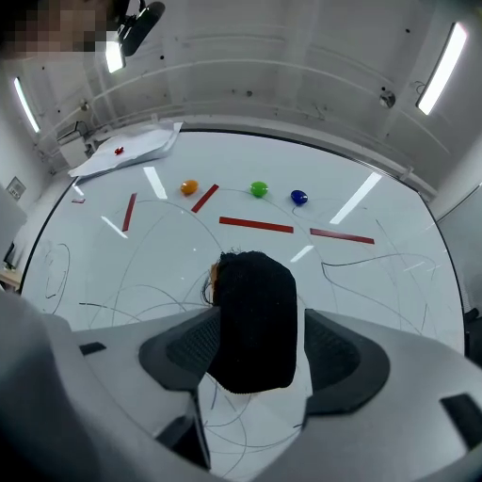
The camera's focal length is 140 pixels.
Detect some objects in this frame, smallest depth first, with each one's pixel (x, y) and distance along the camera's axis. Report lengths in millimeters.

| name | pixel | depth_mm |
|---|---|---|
| orange ball | [189, 186] | 206 |
| green ball | [258, 189] | 219 |
| blue ball | [298, 197] | 223 |

